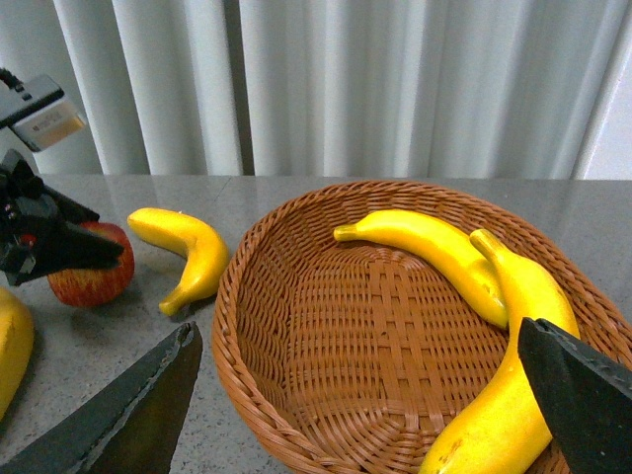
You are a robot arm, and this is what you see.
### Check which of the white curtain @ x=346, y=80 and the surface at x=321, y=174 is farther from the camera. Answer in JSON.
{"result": "surface at x=321, y=174"}

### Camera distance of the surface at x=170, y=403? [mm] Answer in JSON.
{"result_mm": 84}

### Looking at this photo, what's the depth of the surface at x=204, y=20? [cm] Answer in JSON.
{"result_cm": 53.3}

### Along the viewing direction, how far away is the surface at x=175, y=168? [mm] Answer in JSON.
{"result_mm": 661}

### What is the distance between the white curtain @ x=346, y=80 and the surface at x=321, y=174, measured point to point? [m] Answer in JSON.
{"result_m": 0.159}

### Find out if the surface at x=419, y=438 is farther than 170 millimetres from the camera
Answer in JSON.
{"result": true}

